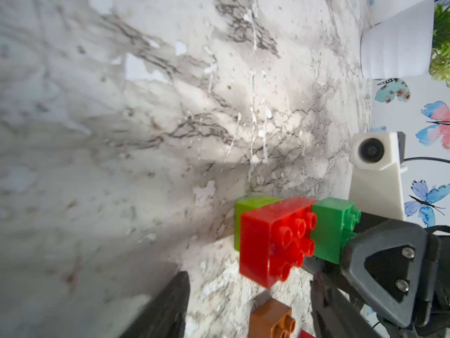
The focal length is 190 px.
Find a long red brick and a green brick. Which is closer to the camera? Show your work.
Long red brick: pixel (270, 242), depth ≈ 8.9 cm
Green brick: pixel (332, 228), depth ≈ 11.4 cm
Depths: 8.9 < 11.4
Answer: long red brick
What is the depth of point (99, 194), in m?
0.068
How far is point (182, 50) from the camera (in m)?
0.092
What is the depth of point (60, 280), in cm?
6.1
